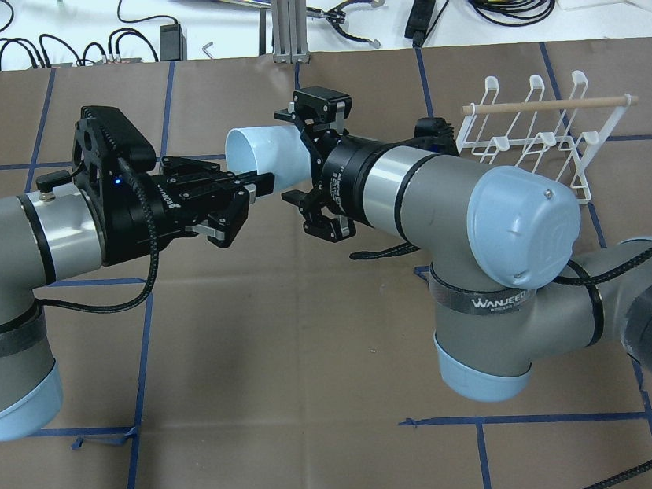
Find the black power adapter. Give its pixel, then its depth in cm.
(172, 43), 120.5 cm
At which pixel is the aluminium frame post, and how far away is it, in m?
(289, 34), 1.006 m
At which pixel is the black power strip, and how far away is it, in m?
(419, 16), 1.213 m
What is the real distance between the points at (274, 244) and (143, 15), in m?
0.74
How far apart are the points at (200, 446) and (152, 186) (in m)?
0.45
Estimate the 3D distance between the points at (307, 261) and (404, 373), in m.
0.23
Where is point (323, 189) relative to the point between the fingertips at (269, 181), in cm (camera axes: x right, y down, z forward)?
5.2, 1.8, -6.0
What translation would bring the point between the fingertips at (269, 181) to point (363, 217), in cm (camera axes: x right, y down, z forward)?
8.4, 4.7, -9.3
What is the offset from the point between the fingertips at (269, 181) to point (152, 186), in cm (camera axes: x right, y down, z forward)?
-9.5, 2.1, -9.5
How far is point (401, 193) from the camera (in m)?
0.42
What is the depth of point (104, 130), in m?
0.41
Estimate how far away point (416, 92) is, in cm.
102.5
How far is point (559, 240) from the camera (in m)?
0.37
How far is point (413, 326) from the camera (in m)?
0.84
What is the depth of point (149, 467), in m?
0.77
